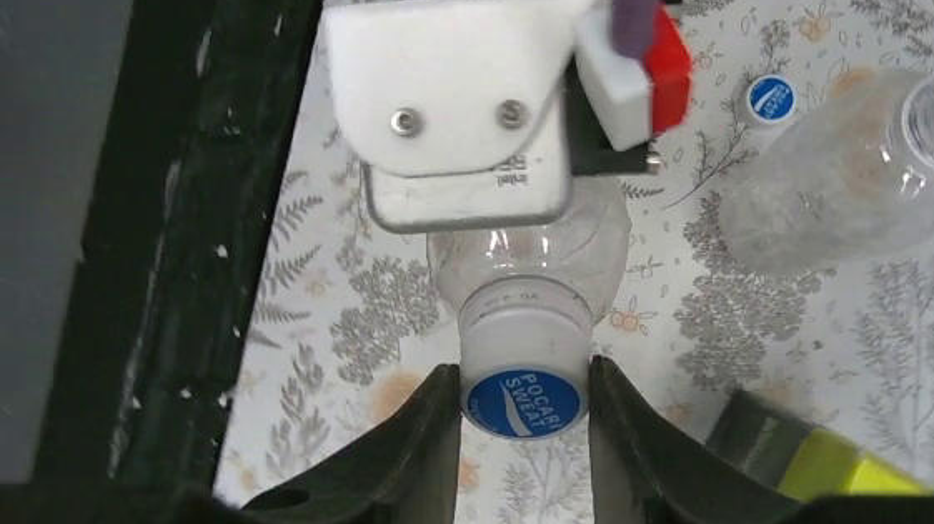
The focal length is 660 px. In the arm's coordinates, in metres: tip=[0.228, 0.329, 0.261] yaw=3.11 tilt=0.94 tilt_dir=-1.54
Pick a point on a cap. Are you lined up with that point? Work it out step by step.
Cap: pixel (523, 325)
Where the gripper would land if lowered vertically: (565, 351)
Gap right in the image ≈ 0.000 m
Gap up in the image ≈ 0.011 m
Image right, in the arm's axes = (cos(yaw), sin(yaw)) = (cos(3.11), sin(3.11)) = (-1.000, 0.032)
Image up, in the arm's axes = (-sin(yaw), cos(yaw)) = (-0.032, -1.000)
Move = gap right × image right + gap up × image up = 0.000 × (-1.000, 0.032) + 0.011 × (-0.032, -1.000) = (0.000, -0.011) m
Target = tip + move = (0.228, 0.329) + (0.000, -0.011) = (0.228, 0.318) m
Length of the move = √(0.000² + (-0.011)²) = 0.011 m
Lined up (within 0.02 m)? 0.011 < 0.02, so yes
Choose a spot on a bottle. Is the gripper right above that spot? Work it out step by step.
Bottle: pixel (883, 167)
Where the gripper would land if lowered vertically: (565, 351)
Gap right in the image ≈ 0.108 m
Gap up in the image ≈ 0.063 m
Image right, in the arm's axes = (cos(yaw), sin(yaw)) = (cos(3.11), sin(3.11)) = (-1.000, 0.032)
Image up, in the arm's axes = (-sin(yaw), cos(yaw)) = (-0.032, -1.000)
Move = gap right × image right + gap up × image up = 0.108 × (-1.000, 0.032) + 0.063 × (-0.032, -1.000) = (-0.110, -0.060) m
Target = tip + move = (0.228, 0.329) + (-0.110, -0.060) = (0.118, 0.269) m
Length of the move = √((-0.110)² + (-0.060)²) = 0.125 m
Lined up (within 0.02 m)? 0.125 ≥ 0.02, so no
